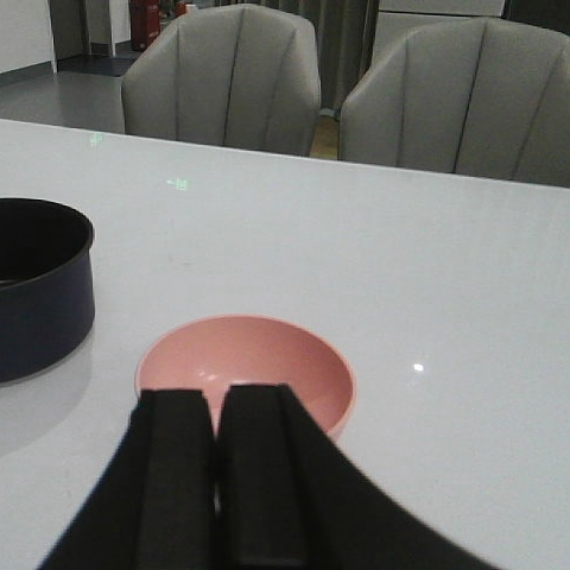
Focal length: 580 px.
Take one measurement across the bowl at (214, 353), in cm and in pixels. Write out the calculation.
Actual size ≈ 13.3 cm
Edges: (137, 365), (354, 381)
Size in the image = √((354 − 137)² + (381 − 365)²) = 218 px
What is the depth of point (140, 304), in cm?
53.7
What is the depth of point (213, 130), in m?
1.443
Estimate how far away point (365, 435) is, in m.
0.395
